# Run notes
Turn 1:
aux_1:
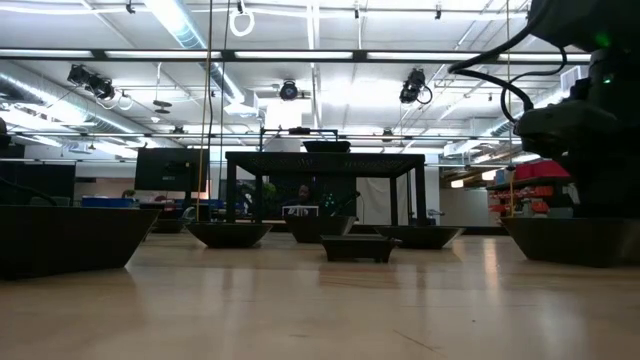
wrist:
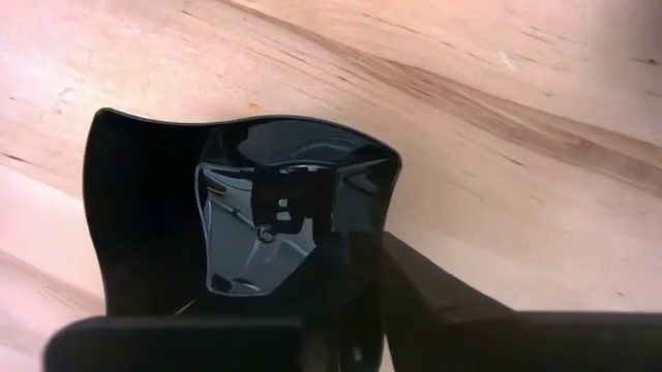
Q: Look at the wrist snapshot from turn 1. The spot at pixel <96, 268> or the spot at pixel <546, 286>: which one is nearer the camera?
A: The spot at pixel <546, 286>.
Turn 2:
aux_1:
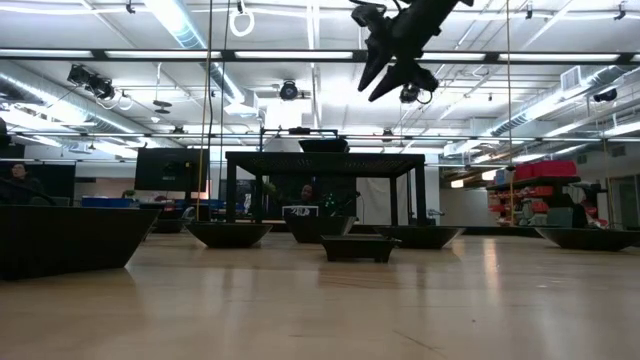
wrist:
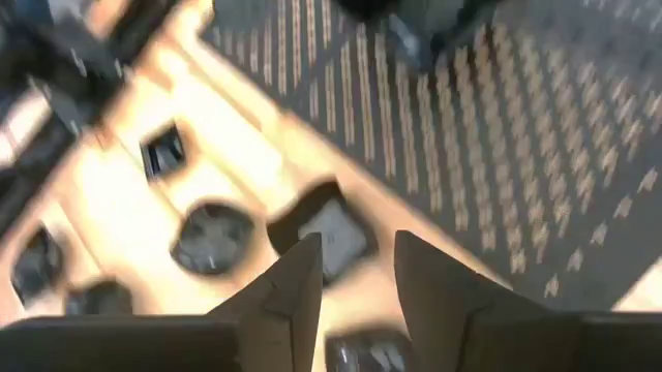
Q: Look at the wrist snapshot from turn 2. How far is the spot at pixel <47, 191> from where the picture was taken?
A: 51.1 cm.
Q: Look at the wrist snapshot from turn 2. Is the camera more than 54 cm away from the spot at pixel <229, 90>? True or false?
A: False.
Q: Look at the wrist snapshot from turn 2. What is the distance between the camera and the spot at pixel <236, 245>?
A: 35.1 cm.
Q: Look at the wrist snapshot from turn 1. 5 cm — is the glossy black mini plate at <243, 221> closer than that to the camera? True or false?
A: False.
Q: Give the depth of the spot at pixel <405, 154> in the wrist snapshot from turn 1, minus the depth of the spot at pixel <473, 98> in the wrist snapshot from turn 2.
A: -6.9 cm.
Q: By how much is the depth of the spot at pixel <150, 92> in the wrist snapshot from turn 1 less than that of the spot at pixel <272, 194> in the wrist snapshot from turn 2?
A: 24.8 cm.
